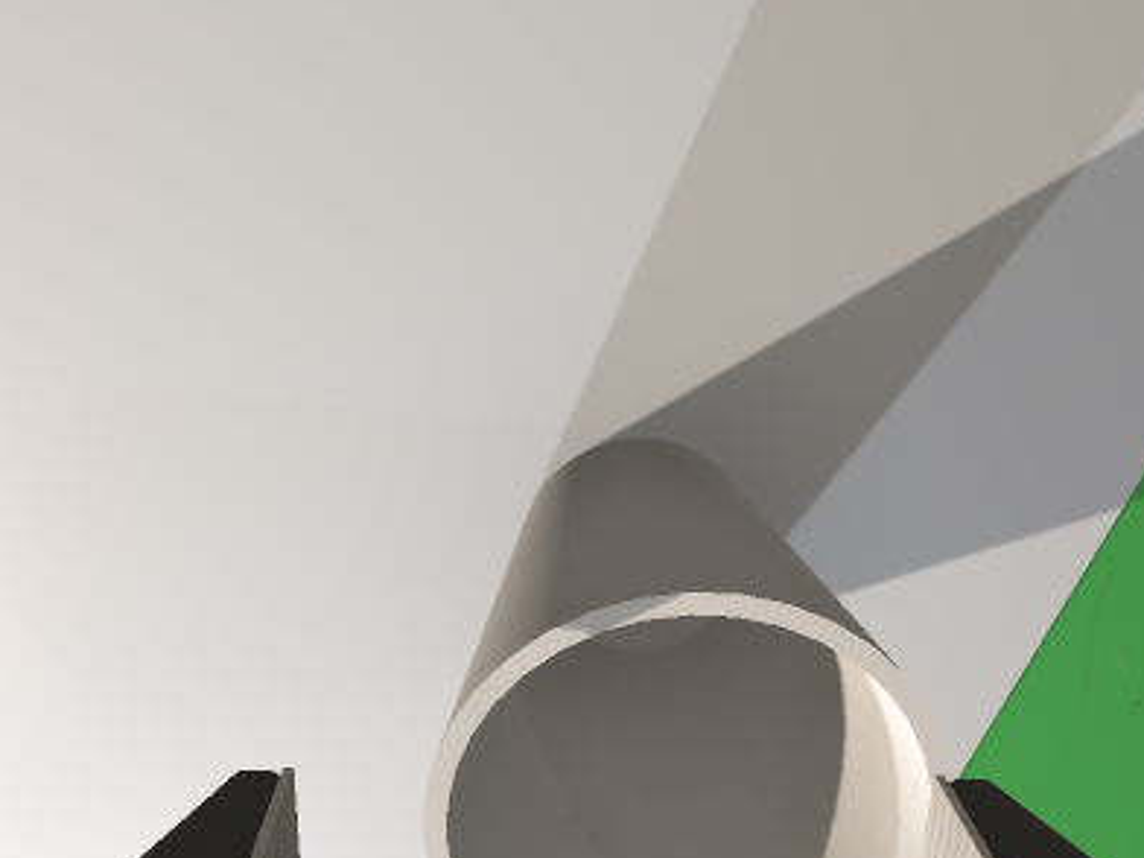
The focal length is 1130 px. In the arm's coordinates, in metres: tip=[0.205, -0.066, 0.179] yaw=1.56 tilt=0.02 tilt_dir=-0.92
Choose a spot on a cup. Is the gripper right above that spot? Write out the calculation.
Cup: pixel (675, 763)
Going straight down, the gripper lands at: (585, 480)
Gap right in the picture ≈ 0.016 m
Gap up in the picture ≈ -0.041 m
Picture right, in the arm's axes = (cos(yaw), sin(yaw)) = (cos(1.56), sin(1.56)) = (0.011, 1.000)
Picture up, in the arm's axes = (-sin(yaw), cos(yaw)) = (-1.000, 0.011)
Move = gap right × picture right + gap up × picture up = 0.016 × (0.011, 1.000) + (-0.041) × (-1.000, 0.011) = (0.041, 0.016) m
Goal = tip + move = (0.205, -0.066) + (0.041, 0.016) = (0.246, -0.050) m
Length of the move = √(0.041² + 0.016²) = 0.044 m
Lined up (within 0.02 m)? 0.044 ≥ 0.02, so no
